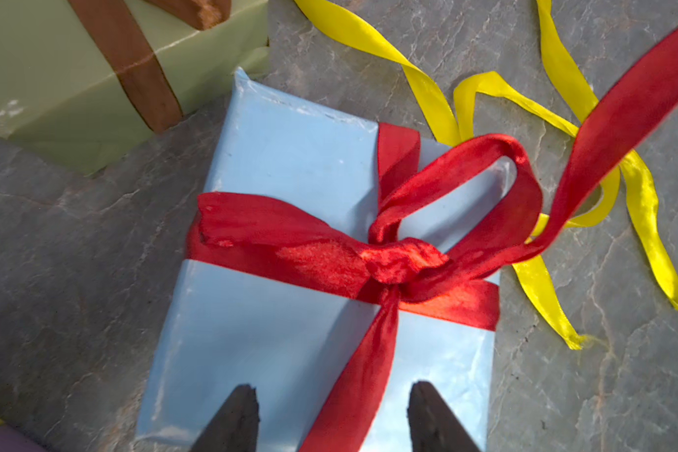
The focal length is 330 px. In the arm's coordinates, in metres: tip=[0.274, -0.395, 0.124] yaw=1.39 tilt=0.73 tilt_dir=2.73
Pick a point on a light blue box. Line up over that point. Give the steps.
Light blue box: at (285, 343)
Spot straight below the gripper: (314, 384)
Offset right in the picture ≈ -0.010 m
Offset up in the picture ≈ 0.012 m
Picture right, in the arm's axes = (cos(yaw), sin(yaw)) = (cos(1.39), sin(1.39)) = (0.180, 0.984)
Picture up, in the arm's axes = (-sin(yaw), cos(yaw)) = (-0.984, 0.180)
Move = offset right × picture right + offset up × picture up = -0.010 × (0.180, 0.984) + 0.012 × (-0.984, 0.180) = (-0.014, -0.008) m
Goal = tip + move = (0.274, -0.395) + (-0.014, -0.008) = (0.260, -0.403) m
Length of the move = √((-0.014)² + (-0.008)²) = 0.016 m
Lined up already (within 0.02 m)? 0.016 < 0.02, so yes
